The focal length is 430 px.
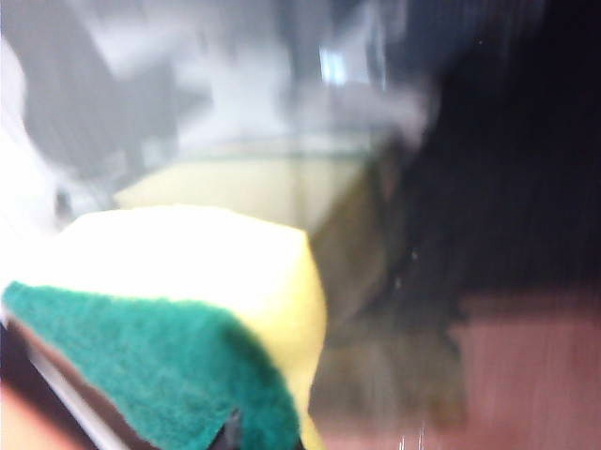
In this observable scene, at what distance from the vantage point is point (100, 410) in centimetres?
42.6

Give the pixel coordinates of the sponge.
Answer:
(189,282)

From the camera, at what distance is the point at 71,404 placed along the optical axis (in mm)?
428

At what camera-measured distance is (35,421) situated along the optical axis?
0.411 metres
